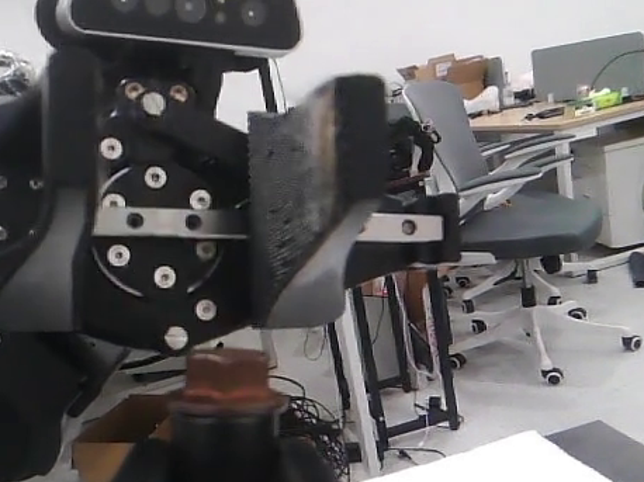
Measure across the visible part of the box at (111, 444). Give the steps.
Real size ≈ 39.1 cm
Edges: (79, 471), (168, 399)
Size in pixels = sqrt((168 - 79)^2 + (471 - 399)^2) = 114 px
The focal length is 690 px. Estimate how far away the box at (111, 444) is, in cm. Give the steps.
Depth = focal length * real size / size in pixels = 690 * 39.1 / 114 = 236.7 cm
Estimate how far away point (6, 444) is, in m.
0.258
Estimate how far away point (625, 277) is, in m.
3.175
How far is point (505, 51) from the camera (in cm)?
428.5
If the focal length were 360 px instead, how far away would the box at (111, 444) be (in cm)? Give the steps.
Depth = focal length * real size / size in pixels = 360 * 39.1 / 114 = 123.5 cm
